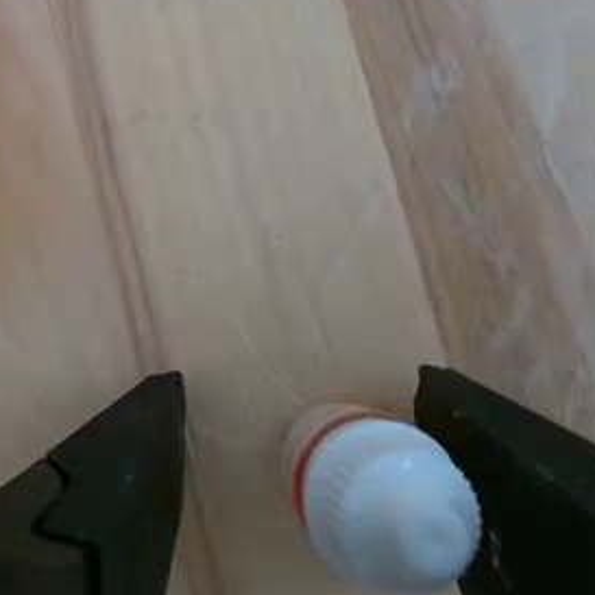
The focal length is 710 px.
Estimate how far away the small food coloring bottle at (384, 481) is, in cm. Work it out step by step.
True size: about 1.7 cm
Endpoints: (352, 580), (405, 421)
Apparent size = sqrt((405 - 352)^2 + (580 - 421)^2) = 168 px
Depth = focal length * true size / apparent size = 710 * 1.7 / 168 = 7.2 cm
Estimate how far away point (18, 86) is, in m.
0.105
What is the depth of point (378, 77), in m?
0.108
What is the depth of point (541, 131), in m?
0.108
